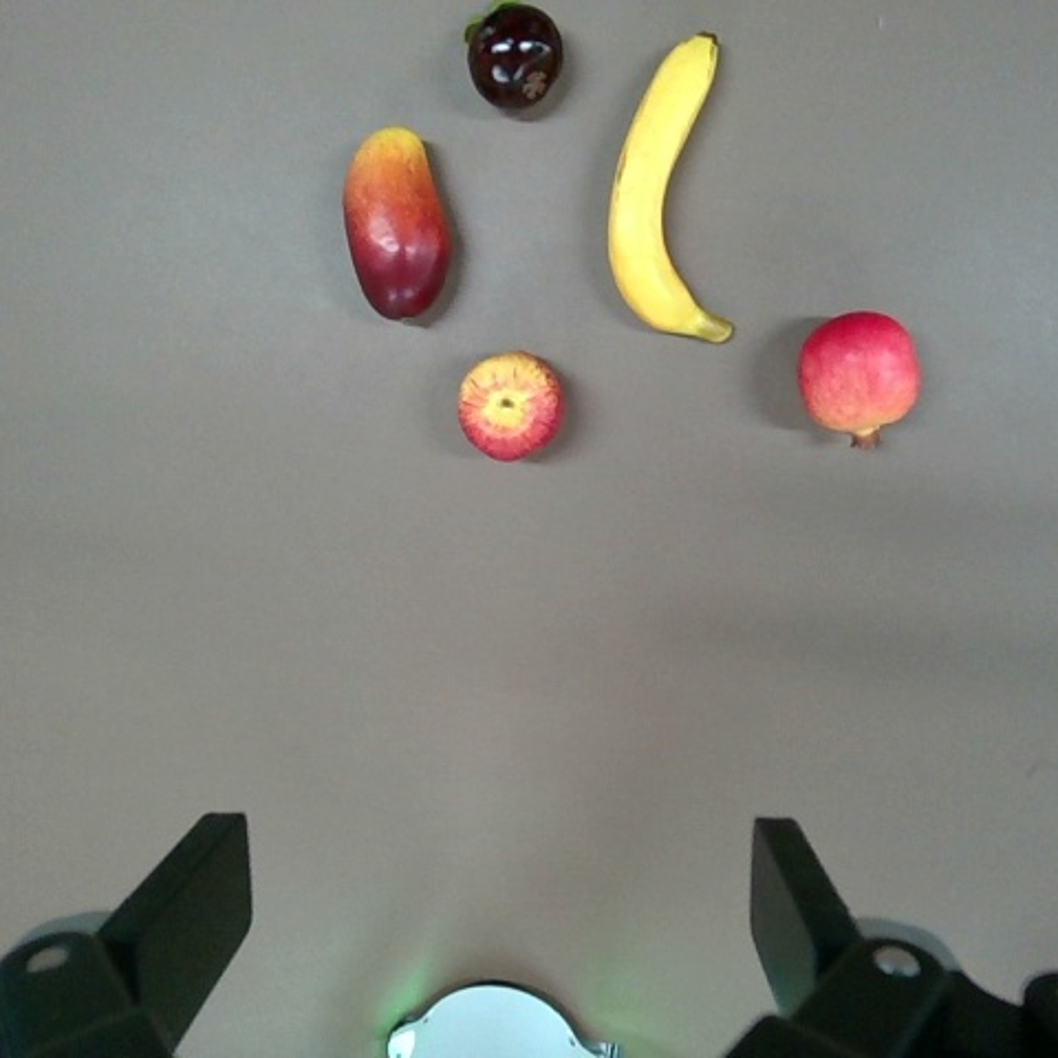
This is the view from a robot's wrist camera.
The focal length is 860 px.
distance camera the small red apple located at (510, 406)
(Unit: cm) 55.4 cm
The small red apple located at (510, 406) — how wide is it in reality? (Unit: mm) 72 mm
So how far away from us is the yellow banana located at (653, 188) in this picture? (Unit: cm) 54.5 cm
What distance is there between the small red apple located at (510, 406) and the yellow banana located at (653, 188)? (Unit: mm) 167 mm
